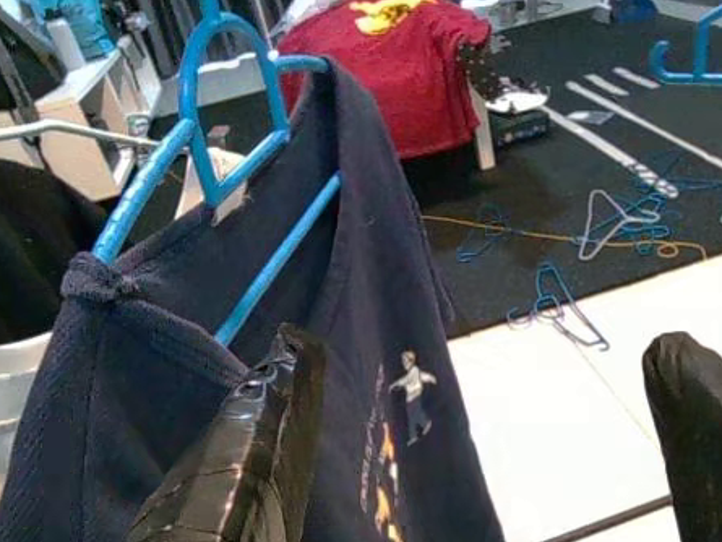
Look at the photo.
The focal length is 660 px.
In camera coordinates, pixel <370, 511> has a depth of 0.366 m.
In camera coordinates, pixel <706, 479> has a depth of 0.079 m.
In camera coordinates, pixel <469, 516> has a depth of 0.568 m.
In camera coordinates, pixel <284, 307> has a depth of 0.312 m.
